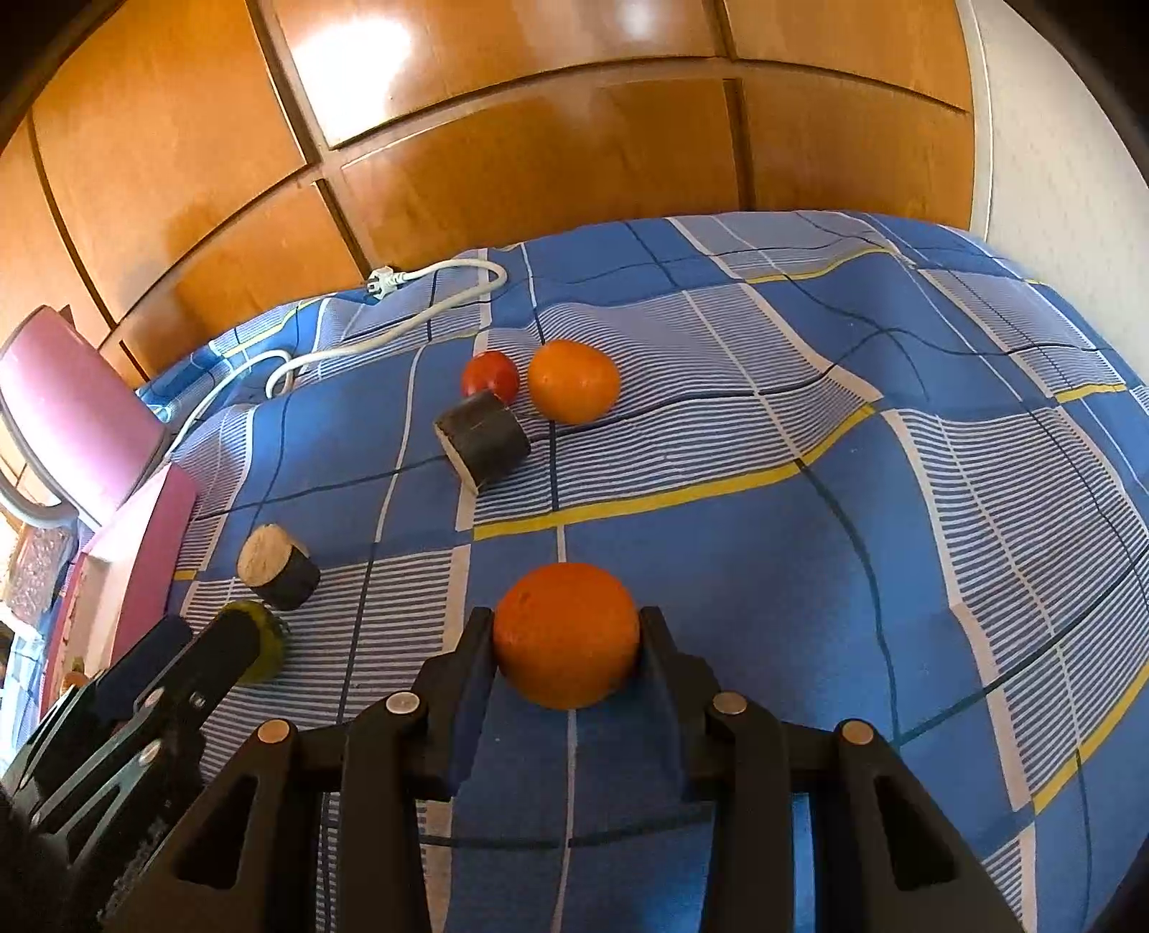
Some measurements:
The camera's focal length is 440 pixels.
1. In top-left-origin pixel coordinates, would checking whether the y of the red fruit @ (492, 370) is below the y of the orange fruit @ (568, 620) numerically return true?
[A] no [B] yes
[B] yes
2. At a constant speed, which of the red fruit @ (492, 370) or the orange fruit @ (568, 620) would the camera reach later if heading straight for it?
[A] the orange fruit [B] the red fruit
[B] the red fruit
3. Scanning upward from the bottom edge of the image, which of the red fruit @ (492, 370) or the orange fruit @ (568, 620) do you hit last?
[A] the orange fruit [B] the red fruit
[B] the red fruit
